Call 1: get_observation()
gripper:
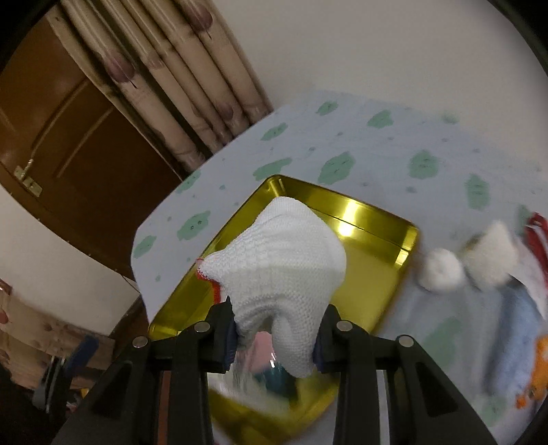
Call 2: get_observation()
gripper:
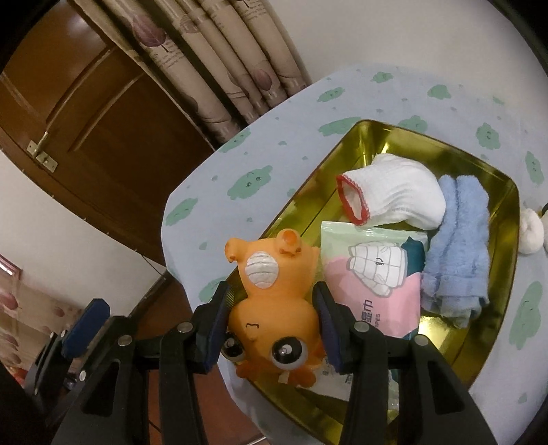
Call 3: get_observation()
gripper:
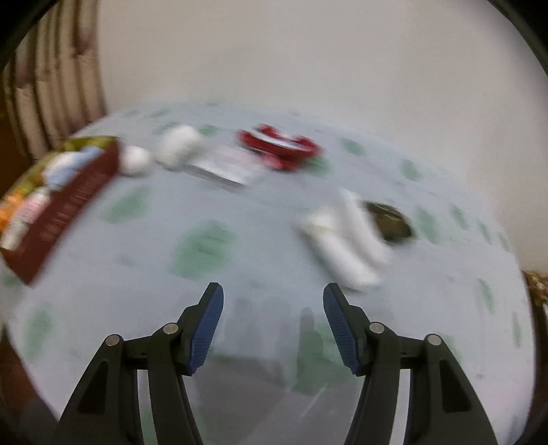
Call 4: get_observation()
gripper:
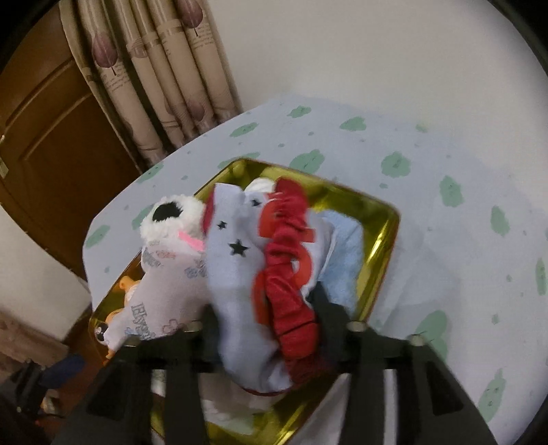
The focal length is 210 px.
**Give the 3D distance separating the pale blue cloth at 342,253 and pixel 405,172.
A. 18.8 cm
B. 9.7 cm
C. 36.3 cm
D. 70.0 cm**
A

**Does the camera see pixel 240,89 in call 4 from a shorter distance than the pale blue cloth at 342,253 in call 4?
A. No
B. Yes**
A

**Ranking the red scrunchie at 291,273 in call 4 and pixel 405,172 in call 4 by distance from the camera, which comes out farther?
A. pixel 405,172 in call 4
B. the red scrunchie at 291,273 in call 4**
A

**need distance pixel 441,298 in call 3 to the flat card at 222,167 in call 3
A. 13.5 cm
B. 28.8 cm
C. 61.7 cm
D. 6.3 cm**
B

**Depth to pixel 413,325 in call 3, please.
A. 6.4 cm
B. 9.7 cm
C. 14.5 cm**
C

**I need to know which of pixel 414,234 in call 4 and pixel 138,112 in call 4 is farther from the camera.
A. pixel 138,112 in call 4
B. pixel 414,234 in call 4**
A

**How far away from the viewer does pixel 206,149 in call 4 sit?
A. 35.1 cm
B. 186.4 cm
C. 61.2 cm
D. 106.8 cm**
A

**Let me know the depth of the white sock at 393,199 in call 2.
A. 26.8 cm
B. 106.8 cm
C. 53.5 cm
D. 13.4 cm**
D

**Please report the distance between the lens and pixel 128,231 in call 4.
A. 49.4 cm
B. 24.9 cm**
B

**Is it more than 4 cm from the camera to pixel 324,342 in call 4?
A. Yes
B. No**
A

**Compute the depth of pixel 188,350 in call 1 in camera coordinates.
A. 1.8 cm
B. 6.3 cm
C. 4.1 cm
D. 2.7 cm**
B

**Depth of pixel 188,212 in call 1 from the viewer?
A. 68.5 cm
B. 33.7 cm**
B

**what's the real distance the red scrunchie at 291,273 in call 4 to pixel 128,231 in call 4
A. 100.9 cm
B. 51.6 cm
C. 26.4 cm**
C

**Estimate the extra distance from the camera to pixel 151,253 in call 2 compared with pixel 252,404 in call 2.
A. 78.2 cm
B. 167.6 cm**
A

